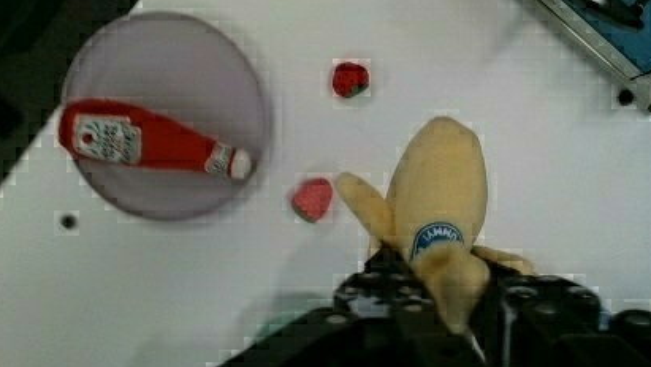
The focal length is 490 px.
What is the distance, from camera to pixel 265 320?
0.591 m

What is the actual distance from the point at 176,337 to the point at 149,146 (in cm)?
22.7

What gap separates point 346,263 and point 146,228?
24.2 cm

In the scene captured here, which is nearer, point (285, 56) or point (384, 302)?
point (384, 302)

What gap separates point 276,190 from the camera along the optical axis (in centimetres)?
59.6

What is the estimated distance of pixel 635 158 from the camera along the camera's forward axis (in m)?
0.619

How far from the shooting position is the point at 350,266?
0.597 m

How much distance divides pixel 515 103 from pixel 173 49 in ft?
1.394

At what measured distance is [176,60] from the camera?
586 mm

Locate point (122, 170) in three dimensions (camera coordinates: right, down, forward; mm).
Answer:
(-239, -16, 582)

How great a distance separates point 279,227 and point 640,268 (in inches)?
18.15

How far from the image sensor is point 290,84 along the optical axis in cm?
59.7

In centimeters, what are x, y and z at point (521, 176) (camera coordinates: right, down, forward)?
(24.6, -0.9, 61.0)

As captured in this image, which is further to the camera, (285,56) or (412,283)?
(285,56)

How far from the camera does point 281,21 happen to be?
1.973 feet

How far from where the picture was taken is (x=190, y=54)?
1.926 ft

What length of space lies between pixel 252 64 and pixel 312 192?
172 millimetres

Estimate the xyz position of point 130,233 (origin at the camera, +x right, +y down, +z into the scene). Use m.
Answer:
(-0.231, 0.059, 0.587)

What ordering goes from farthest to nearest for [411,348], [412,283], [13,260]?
[13,260] → [412,283] → [411,348]

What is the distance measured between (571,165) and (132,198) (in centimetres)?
54.0

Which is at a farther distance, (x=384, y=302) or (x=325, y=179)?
(x=325, y=179)

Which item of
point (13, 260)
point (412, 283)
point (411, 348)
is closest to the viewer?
point (411, 348)

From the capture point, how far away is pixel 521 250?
60.8 cm
